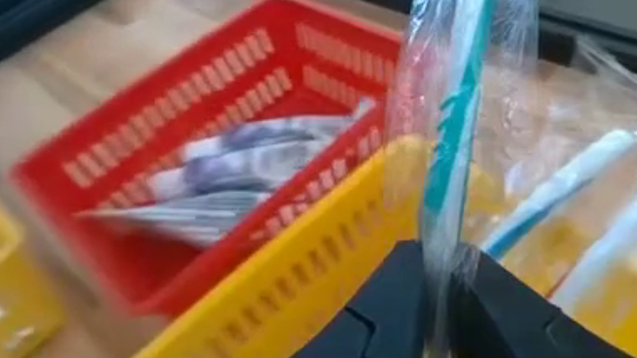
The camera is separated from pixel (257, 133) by 26.9 centimeters.
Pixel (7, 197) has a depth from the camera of 32.6 centimeters.
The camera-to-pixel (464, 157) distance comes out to 10.1 centimeters.
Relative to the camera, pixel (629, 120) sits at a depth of 24.3 centimeters.
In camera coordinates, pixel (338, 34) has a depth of 26.7 centimeters.
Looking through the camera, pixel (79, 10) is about 45.6 centimeters away.
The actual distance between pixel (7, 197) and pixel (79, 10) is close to 19.4 centimeters.
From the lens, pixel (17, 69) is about 41.8 centimeters away.
